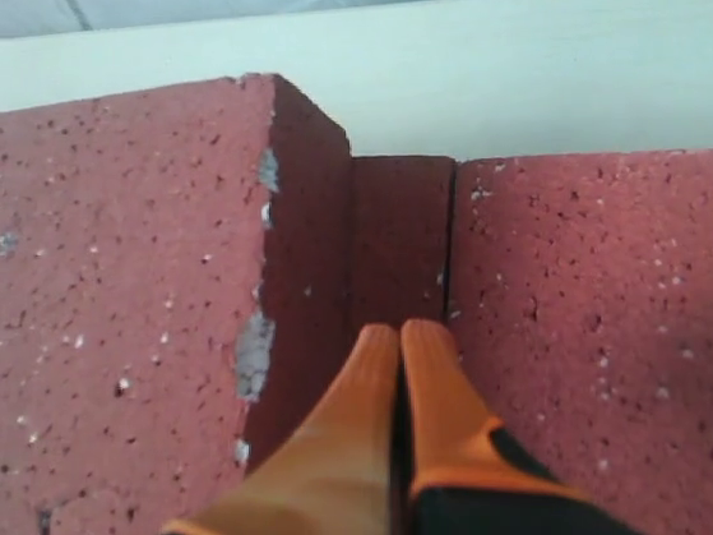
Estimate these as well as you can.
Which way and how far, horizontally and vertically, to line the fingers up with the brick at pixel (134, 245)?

0.066 m to the left and 0.008 m up

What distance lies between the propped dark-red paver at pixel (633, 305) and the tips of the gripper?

about 0.070 m

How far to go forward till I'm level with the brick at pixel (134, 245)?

about 0.041 m

